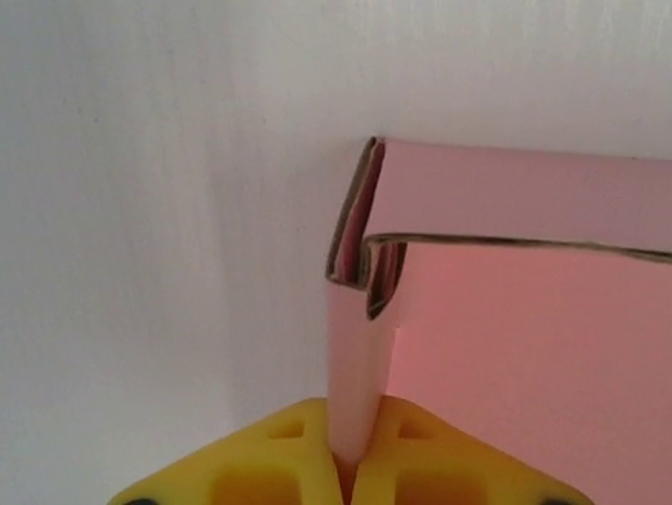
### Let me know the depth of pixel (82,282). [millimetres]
~124 mm

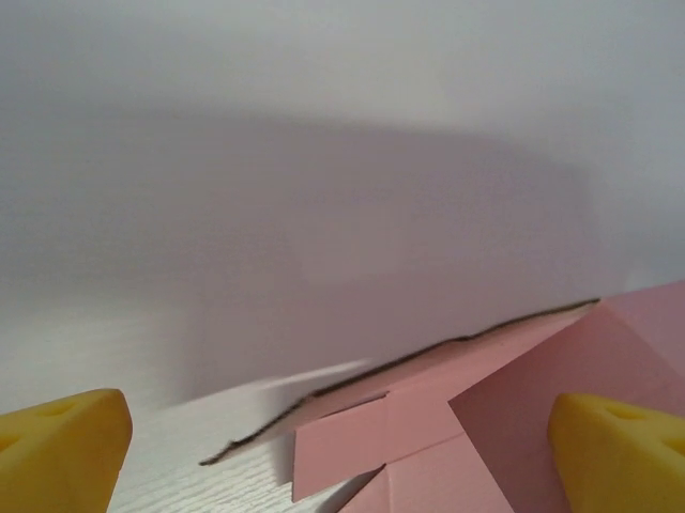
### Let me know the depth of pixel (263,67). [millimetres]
~182 mm

